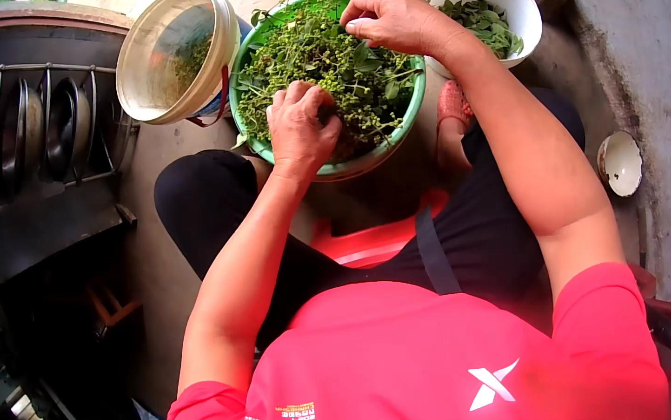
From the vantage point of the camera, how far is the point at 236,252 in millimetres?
303

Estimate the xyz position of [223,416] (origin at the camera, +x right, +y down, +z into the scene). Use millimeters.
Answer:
(-94, 162, 172)

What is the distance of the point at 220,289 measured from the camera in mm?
285

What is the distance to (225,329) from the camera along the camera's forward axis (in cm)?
27.1

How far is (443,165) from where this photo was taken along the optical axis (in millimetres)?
646

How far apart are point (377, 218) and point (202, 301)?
1.984 feet

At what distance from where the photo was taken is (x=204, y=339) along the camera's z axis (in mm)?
262

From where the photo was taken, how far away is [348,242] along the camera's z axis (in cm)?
57.2

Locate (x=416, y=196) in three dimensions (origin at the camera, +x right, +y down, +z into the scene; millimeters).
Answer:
(227, -40, 779)

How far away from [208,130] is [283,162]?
2.096ft

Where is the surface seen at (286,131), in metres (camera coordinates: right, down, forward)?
(-0.060, -0.096, 0.338)

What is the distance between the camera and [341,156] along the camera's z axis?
0.440 m

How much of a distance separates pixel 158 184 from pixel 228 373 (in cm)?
26.8

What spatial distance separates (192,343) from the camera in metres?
0.259

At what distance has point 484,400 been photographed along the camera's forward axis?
139mm

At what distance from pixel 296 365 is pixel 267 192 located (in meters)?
0.209
